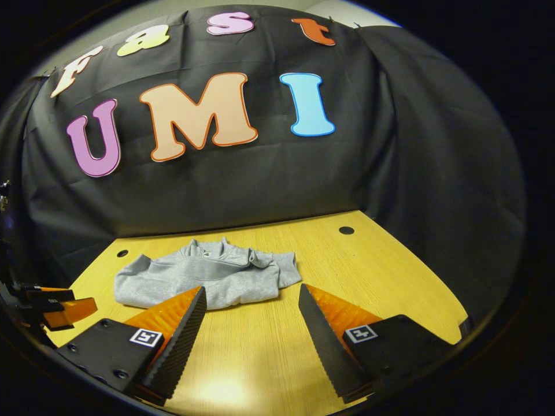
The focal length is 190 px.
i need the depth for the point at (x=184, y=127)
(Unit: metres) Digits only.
0.489
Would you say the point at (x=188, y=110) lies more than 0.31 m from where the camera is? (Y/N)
Y
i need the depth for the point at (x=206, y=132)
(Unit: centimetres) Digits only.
51.7
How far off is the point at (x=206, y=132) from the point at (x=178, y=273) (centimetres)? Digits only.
48.3
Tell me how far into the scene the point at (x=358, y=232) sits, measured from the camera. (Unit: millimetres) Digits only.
571
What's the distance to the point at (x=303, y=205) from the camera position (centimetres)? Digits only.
67.6
